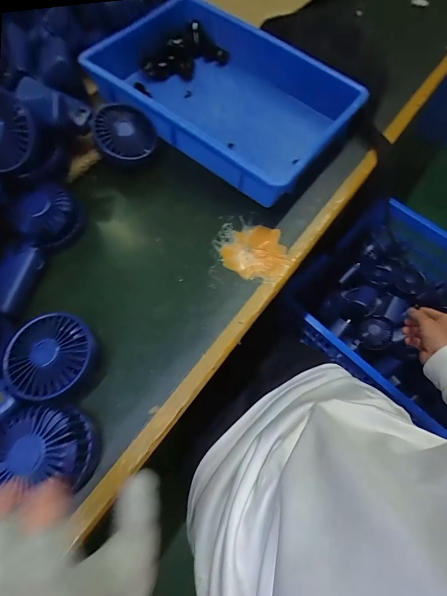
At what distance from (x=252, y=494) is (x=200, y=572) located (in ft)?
0.331

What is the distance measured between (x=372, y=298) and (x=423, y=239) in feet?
0.786

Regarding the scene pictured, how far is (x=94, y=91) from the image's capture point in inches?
19.78

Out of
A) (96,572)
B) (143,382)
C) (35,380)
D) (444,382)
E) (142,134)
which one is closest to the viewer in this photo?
(96,572)

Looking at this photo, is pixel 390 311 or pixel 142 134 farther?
pixel 390 311

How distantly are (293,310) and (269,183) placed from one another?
1.325ft

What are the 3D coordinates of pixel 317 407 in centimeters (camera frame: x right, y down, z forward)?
(11.6, 13.4, 37.4)

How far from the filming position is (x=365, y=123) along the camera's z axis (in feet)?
1.627

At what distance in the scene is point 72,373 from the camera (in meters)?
0.297

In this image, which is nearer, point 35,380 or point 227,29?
point 35,380

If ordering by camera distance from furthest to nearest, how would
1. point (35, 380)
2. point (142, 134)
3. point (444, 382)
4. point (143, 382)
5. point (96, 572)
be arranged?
point (444, 382), point (142, 134), point (143, 382), point (35, 380), point (96, 572)

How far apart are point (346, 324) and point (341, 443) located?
587 mm

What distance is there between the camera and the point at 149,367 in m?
0.353

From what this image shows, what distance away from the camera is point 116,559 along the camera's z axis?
0.633 feet

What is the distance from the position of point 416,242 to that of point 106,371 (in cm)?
93.0

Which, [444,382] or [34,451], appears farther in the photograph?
[444,382]

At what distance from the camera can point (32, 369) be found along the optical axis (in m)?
0.299

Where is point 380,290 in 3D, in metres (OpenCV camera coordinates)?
(0.440, -0.022, 0.852)

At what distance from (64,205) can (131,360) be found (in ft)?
0.694

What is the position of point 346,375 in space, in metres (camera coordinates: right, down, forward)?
(0.199, 0.126, 0.494)

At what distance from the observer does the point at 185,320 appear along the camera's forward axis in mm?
372

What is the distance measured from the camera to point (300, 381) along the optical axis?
478 mm

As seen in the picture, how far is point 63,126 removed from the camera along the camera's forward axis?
0.408 meters
